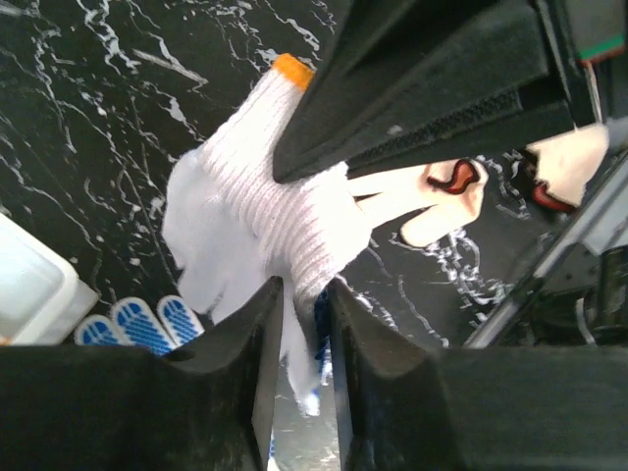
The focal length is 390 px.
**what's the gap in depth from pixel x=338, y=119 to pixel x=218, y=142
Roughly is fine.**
The front-to-back separation from pixel x=338, y=119 back to pixel x=218, y=142 is 25 mm.

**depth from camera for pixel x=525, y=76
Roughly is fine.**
Looking through the camera, pixel x=525, y=76 is about 80 mm away.

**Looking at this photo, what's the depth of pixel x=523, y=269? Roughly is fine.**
Judging by eye, pixel x=523, y=269 is 401 mm from the camera.

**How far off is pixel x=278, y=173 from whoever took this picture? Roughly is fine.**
From the viewpoint of this photo, pixel x=278, y=173 is 124 mm away.

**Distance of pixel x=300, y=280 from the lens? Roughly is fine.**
Judging by eye, pixel x=300, y=280 is 126 mm from the camera.

